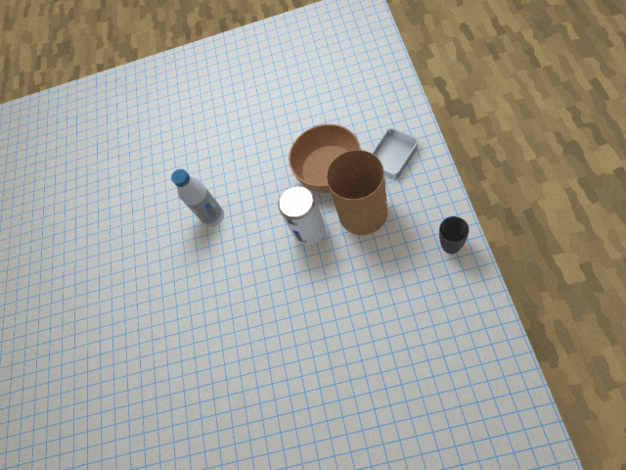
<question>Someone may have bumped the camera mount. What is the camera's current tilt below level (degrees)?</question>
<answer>63 degrees</answer>
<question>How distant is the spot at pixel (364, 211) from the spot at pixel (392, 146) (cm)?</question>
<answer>21.9 centimeters</answer>
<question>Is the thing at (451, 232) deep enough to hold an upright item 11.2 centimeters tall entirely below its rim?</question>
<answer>no</answer>
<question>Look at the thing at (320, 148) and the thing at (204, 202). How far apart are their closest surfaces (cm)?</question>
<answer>16.2 centimeters</answer>
